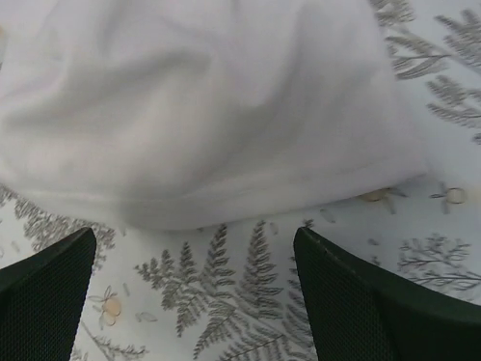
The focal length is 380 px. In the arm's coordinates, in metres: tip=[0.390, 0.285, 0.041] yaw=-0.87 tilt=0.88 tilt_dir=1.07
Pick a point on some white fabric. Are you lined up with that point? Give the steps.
White fabric: at (180, 89)
Spot straight below the gripper: (215, 226)
Offset right in the image ~ -0.003 m
Offset up in the image ~ 0.056 m
Image right, in the arm's axes = (cos(yaw), sin(yaw)) = (cos(-0.87), sin(-0.87)) = (0.645, -0.764)
Image up, in the arm's axes = (-sin(yaw), cos(yaw)) = (0.764, 0.645)
Move = offset right * image right + offset up * image up = -0.003 * (0.645, -0.764) + 0.056 * (0.764, 0.645) = (0.041, 0.038) m
Goal = tip + move = (0.390, 0.285) + (0.041, 0.038) = (0.431, 0.323) m
Length of the move = sqrt(0.041**2 + 0.038**2) = 0.056 m
Lined up (within 0.02 m)? 0.056 >= 0.02, so no
